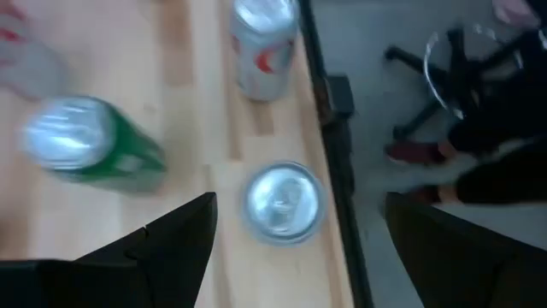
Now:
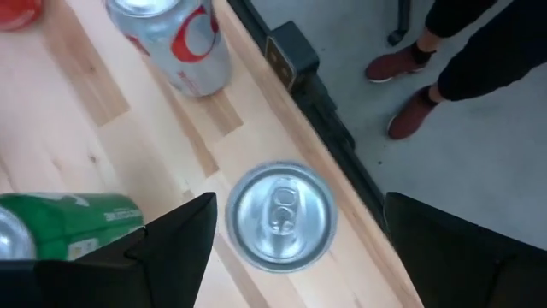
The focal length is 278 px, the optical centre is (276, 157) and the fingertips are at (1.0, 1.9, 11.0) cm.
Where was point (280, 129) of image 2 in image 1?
[301, 151]
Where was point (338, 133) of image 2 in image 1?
[344, 173]
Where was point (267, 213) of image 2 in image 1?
[274, 194]
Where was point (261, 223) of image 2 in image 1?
[268, 200]
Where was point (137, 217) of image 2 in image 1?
[163, 168]
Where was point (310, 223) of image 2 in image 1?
[301, 214]
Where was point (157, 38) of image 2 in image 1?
[251, 45]
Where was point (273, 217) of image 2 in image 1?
[277, 198]
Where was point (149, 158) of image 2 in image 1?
[191, 128]
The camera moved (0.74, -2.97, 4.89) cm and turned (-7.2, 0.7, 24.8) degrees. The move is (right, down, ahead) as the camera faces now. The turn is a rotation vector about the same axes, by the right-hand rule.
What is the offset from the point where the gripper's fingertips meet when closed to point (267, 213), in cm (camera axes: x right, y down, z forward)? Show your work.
In image 1: (274, 194)
Lens distortion: small
Corrected for the turn = (274, 194) rotated by (7.2, -0.7, -24.8) degrees = (279, 158)
Shift in y = 158 - 213 = -55 px
Pixels from centre = 158 - 157 = 1 px
Depth = (focal length * move down - pixels from centre * move ahead) / shift = (278 * (-2.97) - 1 * 4.89) / (-55) = (-825.66 - 4.89) / (-55) = -830.55 / (-55) = 15.1 cm
Right of the camera = (x - centre x) * depth / focal length = (267 - 276) * 15.1 / 278 = -0.5 cm
Down from the camera = (y - centre y) * depth / focal length = (213 - 157) * 15.1 / 278 = 3.0 cm
Offset = (right, down, depth) - fingertips = (-0.5, 3.0, 15.1) - (1.0, 1.9, 11.0) = (-1.5, 1.1, 4.1) cm
Would the fingertips close on that exact spot? no
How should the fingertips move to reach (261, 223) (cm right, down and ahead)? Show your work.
In image 1: (268, 200)
Lens distortion: small
Corrected for the turn = (268, 200) rotated by (7.2, -0.7, -24.8) degrees = (276, 166)
Shift in y = 166 - 223 = -57 px
Pixels from centre = 166 - 157 = 9 px
Depth = (focal length * move down - pixels from centre * move ahead) / shift = (278 * (-2.97) - 9 * 4.89) / (-57) = (-825.66 - 44.01) / (-57) = -869.67 / (-57) = 15.3 cm
Right of the camera = (x - centre x) * depth / focal length = (261 - 276) * 15.3 / 278 = -0.8 cm
Down from the camera = (y - centre y) * depth / focal length = (223 - 157) * 15.3 / 278 = 3.6 cm
Offset = (right, down, depth) - fingertips = (-0.8, 3.6, 15.3) - (1.0, 1.9, 11.0) = (-1.8, 1.7, 4.3) cm
Would the fingertips close on that exact spot? no
